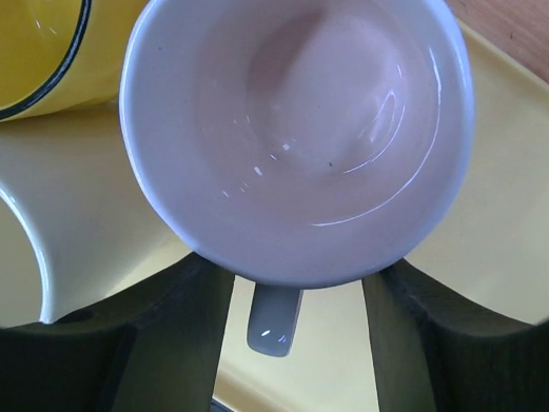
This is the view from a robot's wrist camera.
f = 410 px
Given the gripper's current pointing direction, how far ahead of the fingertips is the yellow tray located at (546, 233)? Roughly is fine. 1 in
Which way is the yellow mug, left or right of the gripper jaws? left
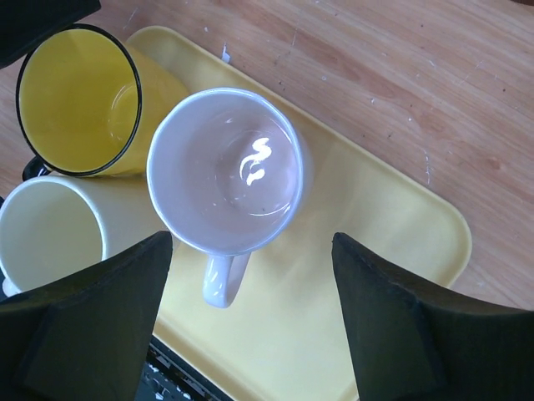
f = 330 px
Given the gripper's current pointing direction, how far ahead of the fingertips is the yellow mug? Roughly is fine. 5 in
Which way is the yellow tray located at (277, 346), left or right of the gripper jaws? right
